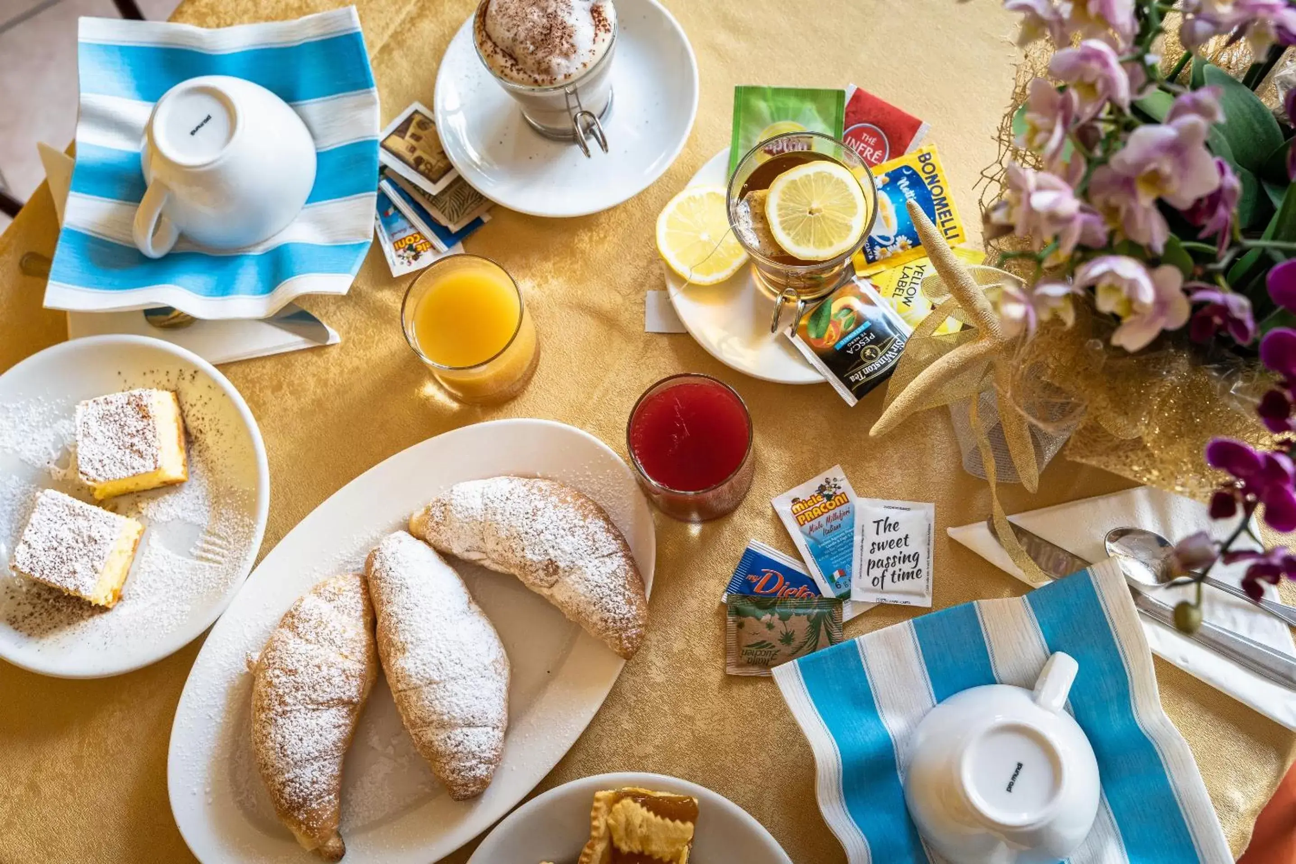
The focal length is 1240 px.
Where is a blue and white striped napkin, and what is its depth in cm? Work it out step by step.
Pixel: (118, 175)
Edge pixels: (45, 289), (372, 74)
Apparent size = √((372 − 45)² + (289 − 74)²) = 391 px
Physical size ≈ 23.3 cm
Depth = focal length × physical size / apparent size = 1240 × 23.3 / 391 = 73.9 cm
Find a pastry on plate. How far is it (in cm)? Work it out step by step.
Pixel: (440, 663)
Edge pixels: (398, 531), (484, 790)
Apparent size = √((484 − 398)² + (790 − 531)²) = 273 px
Physical size ≈ 14.9 cm
Depth = focal length × physical size / apparent size = 1240 × 14.9 / 273 = 67.7 cm
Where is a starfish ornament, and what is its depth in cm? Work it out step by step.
Pixel: (964, 356)
Edge pixels: (913, 201), (1032, 491)
Apparent size = √((1032 − 913)² + (491 − 201)²) = 313 px
Physical size ≈ 15.8 cm
Depth = focal length × physical size / apparent size = 1240 × 15.8 / 313 = 62.6 cm
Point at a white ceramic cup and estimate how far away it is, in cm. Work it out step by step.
Pixel: (222, 166)
Edge pixels: (135, 244), (288, 105)
Apparent size = √((288 − 135)² + (244 − 105)²) = 207 px
Physical size ≈ 11.8 cm
Depth = focal length × physical size / apparent size = 1240 × 11.8 / 207 = 70.7 cm
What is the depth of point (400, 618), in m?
0.68
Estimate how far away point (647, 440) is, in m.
0.70
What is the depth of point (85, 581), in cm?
68.7
